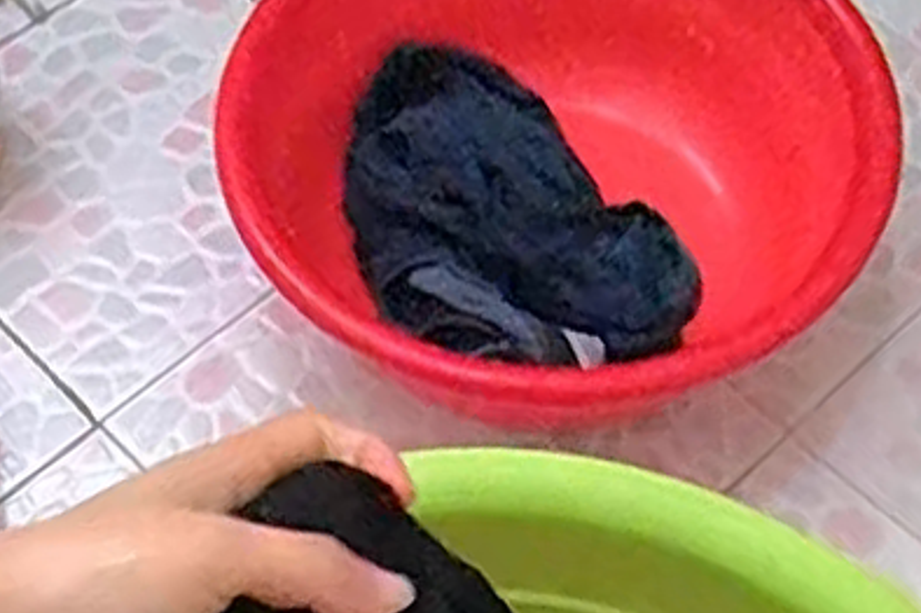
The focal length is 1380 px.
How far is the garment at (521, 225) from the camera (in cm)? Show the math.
Opposite edges: (378, 66), (673, 350)
Actual span: about 24.4 cm
Apparent span = sqrt((673 - 378)^2 + (350 - 66)^2) = 409 px
Distance from the camera = focal length * actual span / apparent span = 1380 * 24.4 / 409 = 82.3 cm
